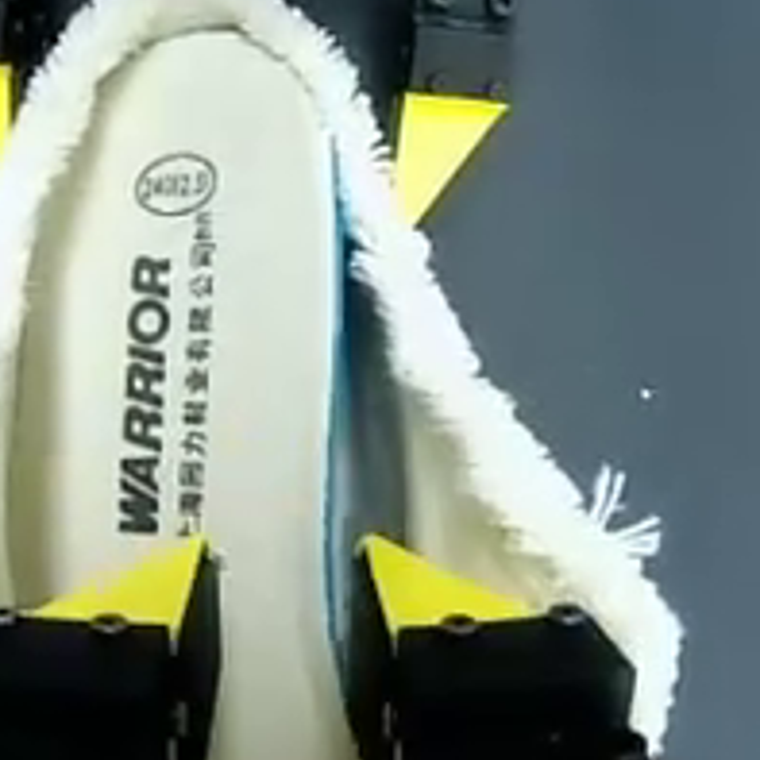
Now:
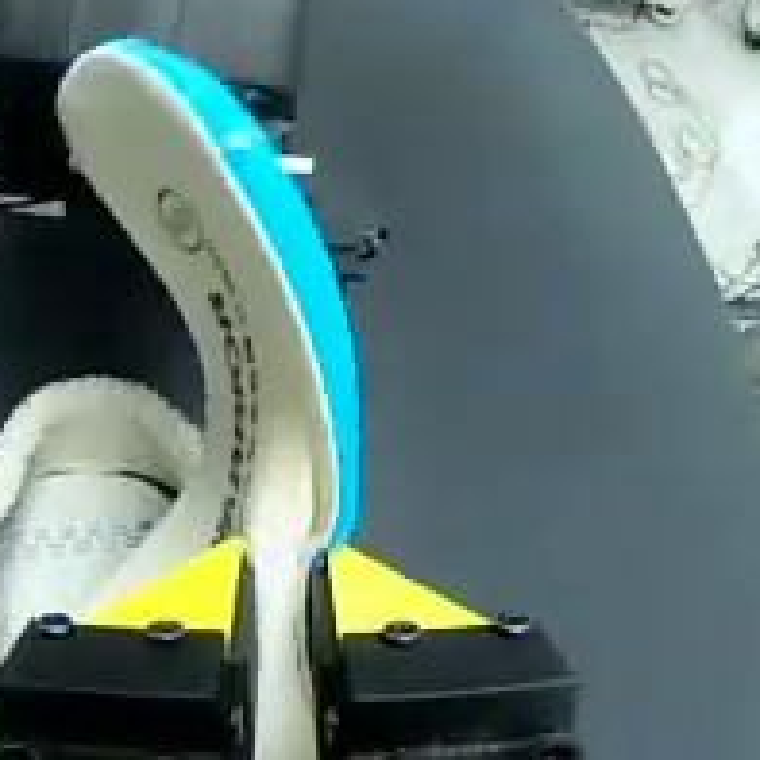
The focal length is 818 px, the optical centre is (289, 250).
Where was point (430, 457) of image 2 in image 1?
[611, 103]
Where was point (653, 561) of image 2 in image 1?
out of view
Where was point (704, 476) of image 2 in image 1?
out of view
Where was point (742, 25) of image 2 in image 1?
out of view
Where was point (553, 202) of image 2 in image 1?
out of view
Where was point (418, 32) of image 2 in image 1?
out of view
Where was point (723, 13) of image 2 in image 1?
out of view
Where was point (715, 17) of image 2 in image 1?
out of view
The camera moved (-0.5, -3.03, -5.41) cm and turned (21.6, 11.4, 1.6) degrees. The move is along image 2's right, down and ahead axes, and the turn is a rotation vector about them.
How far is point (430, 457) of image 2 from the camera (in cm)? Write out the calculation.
Same point in image 1: (611, 103)
Lens distortion: too large to triangulate
Estimated depth ≈ 25.7 cm
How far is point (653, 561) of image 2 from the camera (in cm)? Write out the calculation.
Same point in image 1: out of view, so can't triangulate
Estimated depth ≈ 25.1 cm
